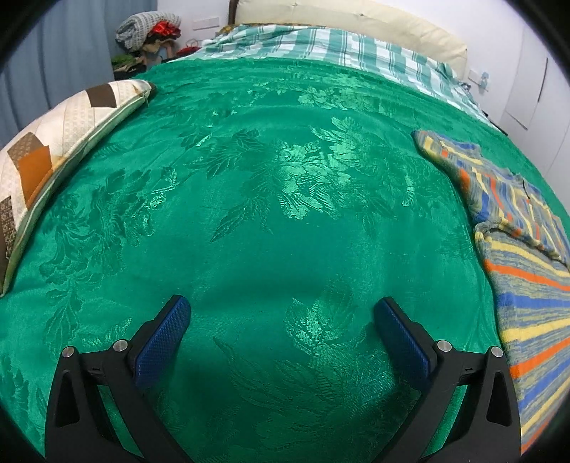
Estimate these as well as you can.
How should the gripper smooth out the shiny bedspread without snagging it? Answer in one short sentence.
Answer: Pinch it lightly near an edge and pull slowly until the wrinkles flatten.
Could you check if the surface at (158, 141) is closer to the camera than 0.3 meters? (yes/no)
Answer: Yes
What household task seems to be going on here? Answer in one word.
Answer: Bedmaking
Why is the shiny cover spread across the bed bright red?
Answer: It isn't red; it's green.
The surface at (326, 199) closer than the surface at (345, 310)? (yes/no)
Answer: No
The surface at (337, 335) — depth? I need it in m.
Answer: It's about 0.087 meters away.
